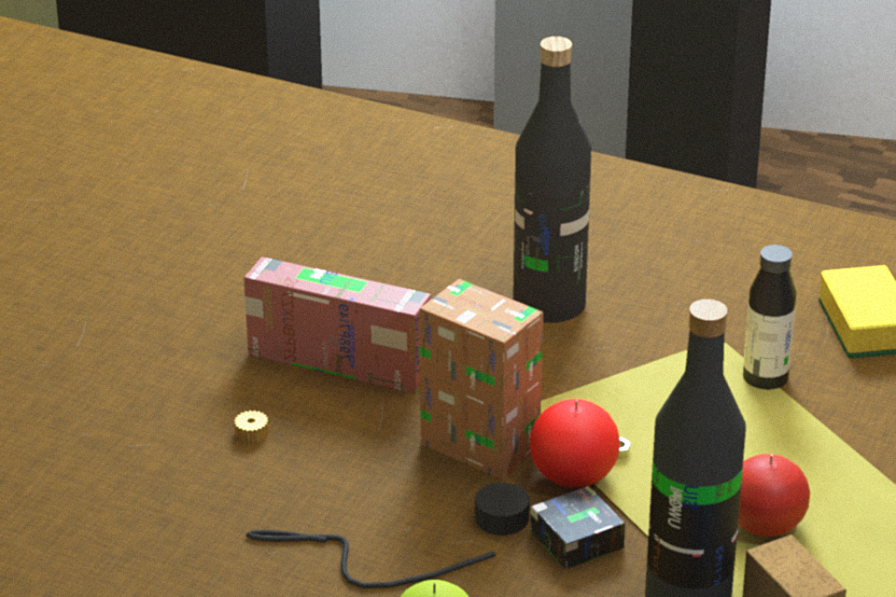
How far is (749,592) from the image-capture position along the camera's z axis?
81.55 inches

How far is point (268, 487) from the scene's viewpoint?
222.6cm

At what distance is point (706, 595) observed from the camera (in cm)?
204.4

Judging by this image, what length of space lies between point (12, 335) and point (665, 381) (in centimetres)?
66.4

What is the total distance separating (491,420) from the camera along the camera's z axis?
2204 millimetres

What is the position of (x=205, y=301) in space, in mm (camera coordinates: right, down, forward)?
(-252, 3, 2486)

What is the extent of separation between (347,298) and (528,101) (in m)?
2.01

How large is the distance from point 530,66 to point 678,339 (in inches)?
73.98

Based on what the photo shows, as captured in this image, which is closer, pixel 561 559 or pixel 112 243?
pixel 561 559

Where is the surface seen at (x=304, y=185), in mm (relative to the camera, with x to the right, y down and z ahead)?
(-161, -127, 2683)

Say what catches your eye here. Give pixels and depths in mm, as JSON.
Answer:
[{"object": "box", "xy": [480, 377], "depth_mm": 2187}, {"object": "gear", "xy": [251, 427], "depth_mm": 2276}]

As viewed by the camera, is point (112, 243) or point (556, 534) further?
point (112, 243)

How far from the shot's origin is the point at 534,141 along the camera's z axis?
2.35 metres

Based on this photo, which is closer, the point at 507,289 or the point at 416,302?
the point at 416,302

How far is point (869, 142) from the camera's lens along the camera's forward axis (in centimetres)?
455.9

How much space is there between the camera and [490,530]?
7.108ft

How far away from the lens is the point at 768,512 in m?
2.12

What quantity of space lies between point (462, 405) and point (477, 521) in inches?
4.46
